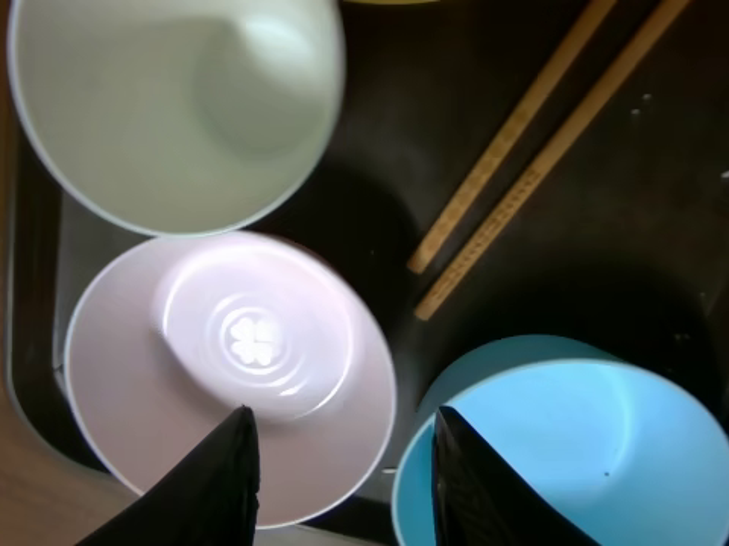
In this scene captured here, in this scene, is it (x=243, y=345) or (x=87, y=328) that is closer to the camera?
(x=87, y=328)

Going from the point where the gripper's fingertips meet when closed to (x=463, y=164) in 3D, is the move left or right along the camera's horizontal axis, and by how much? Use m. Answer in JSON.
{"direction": "right", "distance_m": 0.043}

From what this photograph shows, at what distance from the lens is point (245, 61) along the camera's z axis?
18.3cm

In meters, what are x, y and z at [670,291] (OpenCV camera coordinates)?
(0.123, 0.008, 0.204)

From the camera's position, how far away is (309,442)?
215mm

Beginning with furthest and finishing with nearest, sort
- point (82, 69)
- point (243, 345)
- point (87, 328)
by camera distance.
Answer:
1. point (243, 345)
2. point (87, 328)
3. point (82, 69)

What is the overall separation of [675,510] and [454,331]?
0.107 metres

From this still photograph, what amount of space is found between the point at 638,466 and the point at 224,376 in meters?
0.184

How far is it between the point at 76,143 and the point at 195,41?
0.071m

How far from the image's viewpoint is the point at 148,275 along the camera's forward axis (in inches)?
7.29

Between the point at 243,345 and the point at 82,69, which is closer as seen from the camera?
the point at 82,69

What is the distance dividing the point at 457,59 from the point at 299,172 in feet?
0.313

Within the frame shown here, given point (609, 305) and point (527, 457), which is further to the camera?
point (527, 457)

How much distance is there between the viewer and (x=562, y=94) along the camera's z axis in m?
0.184

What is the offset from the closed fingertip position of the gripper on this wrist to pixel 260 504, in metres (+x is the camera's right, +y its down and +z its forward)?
(-0.037, 0.059, 0.101)

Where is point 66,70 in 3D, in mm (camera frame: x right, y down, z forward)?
(-75, -51, 120)

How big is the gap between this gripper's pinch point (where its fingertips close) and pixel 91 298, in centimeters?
11.6

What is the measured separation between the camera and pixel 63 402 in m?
0.229

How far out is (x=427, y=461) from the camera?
0.192 m

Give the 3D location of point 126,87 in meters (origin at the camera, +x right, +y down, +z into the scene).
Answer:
(-0.069, -0.054, 0.140)

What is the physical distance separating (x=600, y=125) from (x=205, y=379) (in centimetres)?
19.4

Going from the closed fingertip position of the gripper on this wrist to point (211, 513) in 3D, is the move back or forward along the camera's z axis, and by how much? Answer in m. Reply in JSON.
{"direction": "back", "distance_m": 0.026}

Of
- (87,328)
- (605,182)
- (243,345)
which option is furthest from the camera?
(243,345)

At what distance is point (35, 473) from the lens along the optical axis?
0.811ft

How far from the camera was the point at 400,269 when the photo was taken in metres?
0.205

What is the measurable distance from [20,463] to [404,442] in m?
0.199

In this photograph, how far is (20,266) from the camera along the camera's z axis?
0.204 metres
